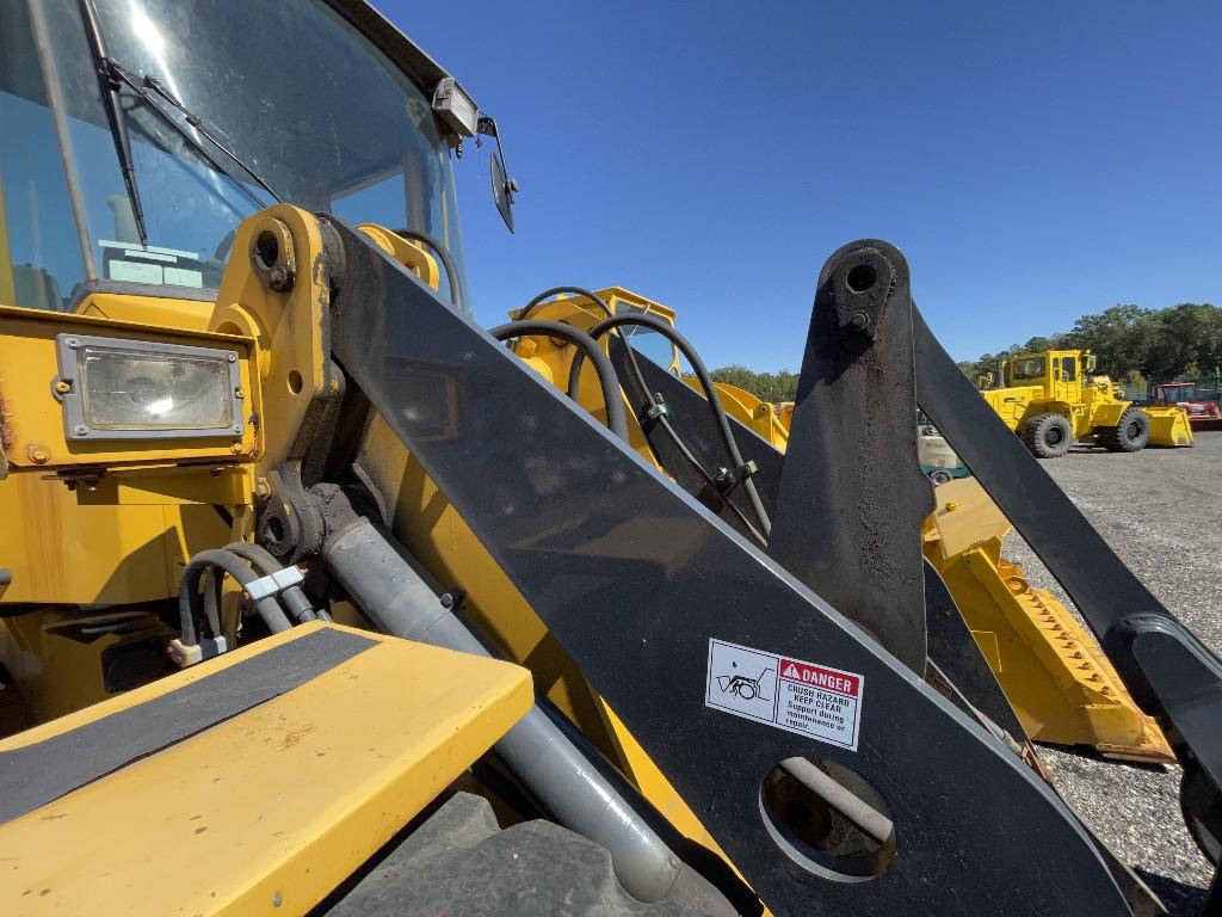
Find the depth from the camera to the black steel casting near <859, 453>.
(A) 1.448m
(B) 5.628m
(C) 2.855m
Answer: (A)
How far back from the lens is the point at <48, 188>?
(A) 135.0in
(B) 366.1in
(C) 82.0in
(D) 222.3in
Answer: (C)
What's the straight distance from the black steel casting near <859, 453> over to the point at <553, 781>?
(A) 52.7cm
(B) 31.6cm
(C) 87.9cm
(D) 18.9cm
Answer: (C)
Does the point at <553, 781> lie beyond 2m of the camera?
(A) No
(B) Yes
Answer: (A)
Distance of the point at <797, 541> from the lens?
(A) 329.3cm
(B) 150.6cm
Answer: (B)
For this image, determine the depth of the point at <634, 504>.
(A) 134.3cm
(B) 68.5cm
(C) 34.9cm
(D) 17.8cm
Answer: (A)
